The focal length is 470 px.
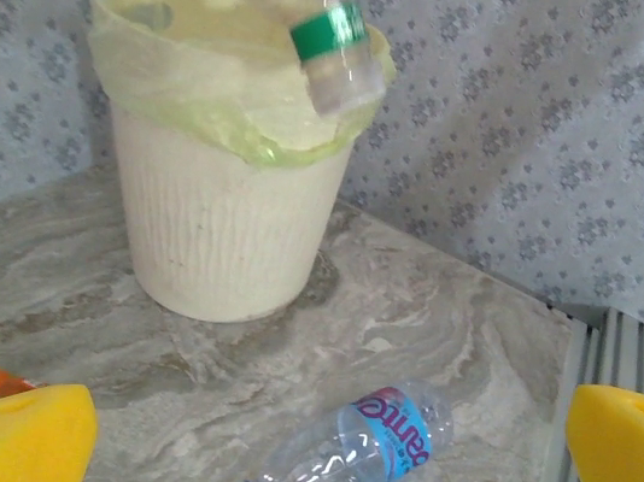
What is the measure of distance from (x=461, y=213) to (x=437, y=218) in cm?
4.2

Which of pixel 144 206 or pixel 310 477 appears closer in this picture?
pixel 310 477

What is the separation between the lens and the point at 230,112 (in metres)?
0.330

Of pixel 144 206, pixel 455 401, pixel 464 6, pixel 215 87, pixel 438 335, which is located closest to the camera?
pixel 215 87

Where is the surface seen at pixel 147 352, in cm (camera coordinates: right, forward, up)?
(-17.5, 47.6, -11.2)

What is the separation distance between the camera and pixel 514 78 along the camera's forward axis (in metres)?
0.629

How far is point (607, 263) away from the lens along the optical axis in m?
0.671

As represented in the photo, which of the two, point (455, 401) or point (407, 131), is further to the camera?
point (407, 131)

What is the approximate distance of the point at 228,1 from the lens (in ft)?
1.661

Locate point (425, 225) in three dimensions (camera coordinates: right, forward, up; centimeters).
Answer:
(17.4, 79.9, 2.6)

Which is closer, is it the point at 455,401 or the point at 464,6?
the point at 455,401

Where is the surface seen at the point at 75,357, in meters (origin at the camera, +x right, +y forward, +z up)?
(-0.238, 0.454, -0.112)

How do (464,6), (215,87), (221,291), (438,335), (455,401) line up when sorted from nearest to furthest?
1. (215,87)
2. (221,291)
3. (455,401)
4. (438,335)
5. (464,6)

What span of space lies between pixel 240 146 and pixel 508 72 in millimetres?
446

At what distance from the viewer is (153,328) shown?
1.640 feet

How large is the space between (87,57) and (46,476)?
2.176 ft

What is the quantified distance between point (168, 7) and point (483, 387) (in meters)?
0.527

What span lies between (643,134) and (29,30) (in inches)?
29.51

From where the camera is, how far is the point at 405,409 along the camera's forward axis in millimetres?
401

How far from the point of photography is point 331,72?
231 mm

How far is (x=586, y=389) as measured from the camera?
0.289ft

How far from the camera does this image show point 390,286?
63.1 cm

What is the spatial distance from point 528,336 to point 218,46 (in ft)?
1.708
